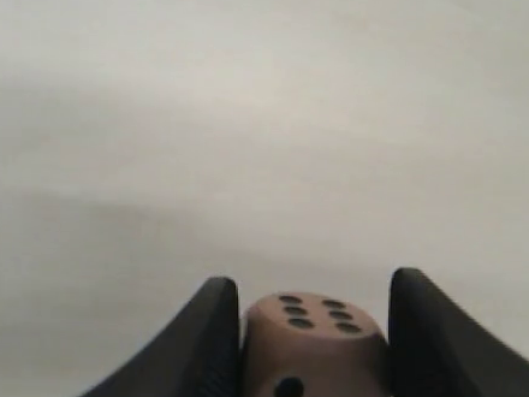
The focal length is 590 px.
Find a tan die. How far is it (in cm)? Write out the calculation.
Location: (313, 384)
Edge pixels: (241, 383), (389, 395)
Size in the image = sqrt((389 - 241)**2 + (395 - 383)**2) = 148 px
True size ~ 2.7 cm
Depth = focal length * true size / size in the image = 590 * 2.7 / 148 = 10.8 cm
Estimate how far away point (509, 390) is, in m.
0.072
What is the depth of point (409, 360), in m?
0.101
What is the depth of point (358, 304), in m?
0.238
